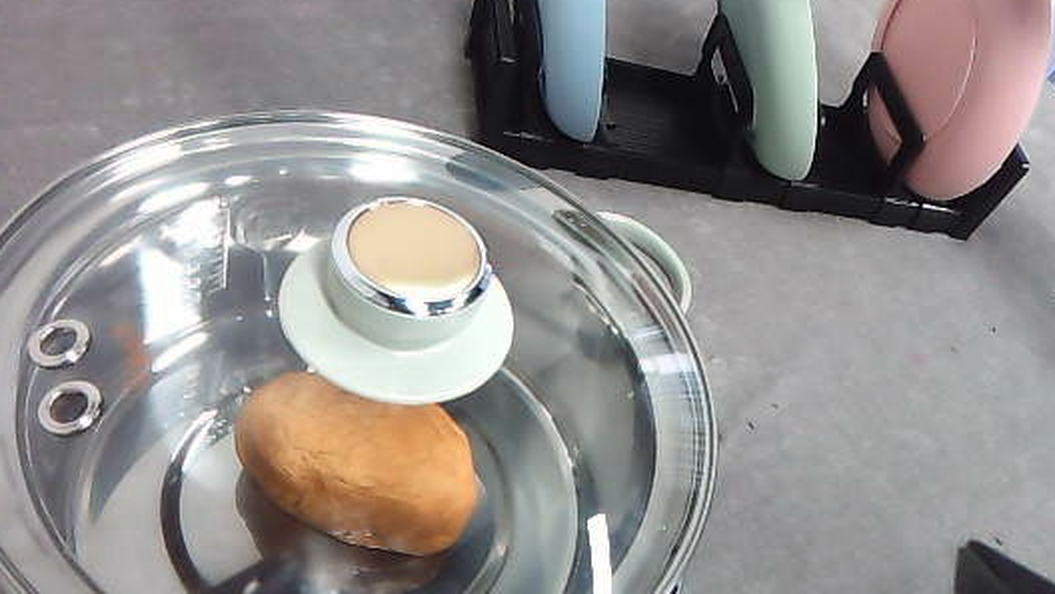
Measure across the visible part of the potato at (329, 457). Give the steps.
Real span ≈ 9.1 cm
Edge pixels: (236, 433), (475, 496)
Span in the image = √((475 − 236)² + (496 − 433)²) = 247 px
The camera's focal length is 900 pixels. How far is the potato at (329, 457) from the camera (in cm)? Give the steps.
Depth = focal length × real span / span in the image = 900 × 9.1 / 247 = 33.2 cm
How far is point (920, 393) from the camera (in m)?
0.610
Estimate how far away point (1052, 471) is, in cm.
60.9
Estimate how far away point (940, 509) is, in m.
0.552
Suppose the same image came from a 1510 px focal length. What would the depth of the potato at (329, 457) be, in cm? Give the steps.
Depth = focal length × real span / span in the image = 1510 × 9.1 / 247 = 55.6 cm
